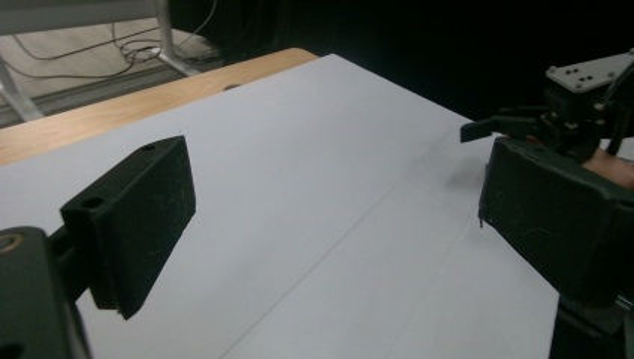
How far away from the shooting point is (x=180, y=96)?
51.8cm

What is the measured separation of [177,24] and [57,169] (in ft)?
6.505

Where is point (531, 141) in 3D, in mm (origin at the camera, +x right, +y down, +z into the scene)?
(253, -45, 380)

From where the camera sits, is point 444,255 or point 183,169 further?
point 444,255

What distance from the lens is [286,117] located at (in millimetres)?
480

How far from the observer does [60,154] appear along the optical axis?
346mm

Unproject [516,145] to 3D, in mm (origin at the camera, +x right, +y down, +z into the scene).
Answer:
(51, -9, 83)

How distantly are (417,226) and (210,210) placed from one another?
0.740 ft

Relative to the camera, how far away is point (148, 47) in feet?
6.904

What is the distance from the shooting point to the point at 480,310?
0.986ft

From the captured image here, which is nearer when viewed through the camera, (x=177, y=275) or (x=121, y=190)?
(x=121, y=190)

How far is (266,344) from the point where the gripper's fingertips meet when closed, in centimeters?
19.1

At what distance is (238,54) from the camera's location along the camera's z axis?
1.966 m

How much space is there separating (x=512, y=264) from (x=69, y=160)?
0.486 m

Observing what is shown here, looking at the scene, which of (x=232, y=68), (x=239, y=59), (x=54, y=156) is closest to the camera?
(x=54, y=156)

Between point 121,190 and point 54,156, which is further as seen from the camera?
point 54,156

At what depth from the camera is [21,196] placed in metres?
0.295

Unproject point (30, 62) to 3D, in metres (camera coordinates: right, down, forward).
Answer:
(-1.535, -0.631, 1.729)

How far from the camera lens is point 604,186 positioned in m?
0.064

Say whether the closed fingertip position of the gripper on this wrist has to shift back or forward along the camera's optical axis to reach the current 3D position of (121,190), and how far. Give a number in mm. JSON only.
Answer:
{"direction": "back", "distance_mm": 42}

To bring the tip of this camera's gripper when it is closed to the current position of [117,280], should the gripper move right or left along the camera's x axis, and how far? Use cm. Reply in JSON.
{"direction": "left", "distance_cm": 4.5}

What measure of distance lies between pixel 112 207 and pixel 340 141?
410 mm

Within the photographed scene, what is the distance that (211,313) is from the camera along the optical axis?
25.1cm

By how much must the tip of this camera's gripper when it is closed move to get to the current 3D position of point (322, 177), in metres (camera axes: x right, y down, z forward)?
(0.002, 0.002, 0.289)

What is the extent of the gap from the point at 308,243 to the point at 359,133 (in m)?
0.224

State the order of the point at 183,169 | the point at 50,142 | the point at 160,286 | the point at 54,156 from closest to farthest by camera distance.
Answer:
the point at 183,169, the point at 160,286, the point at 54,156, the point at 50,142

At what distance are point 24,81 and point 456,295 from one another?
2.114m
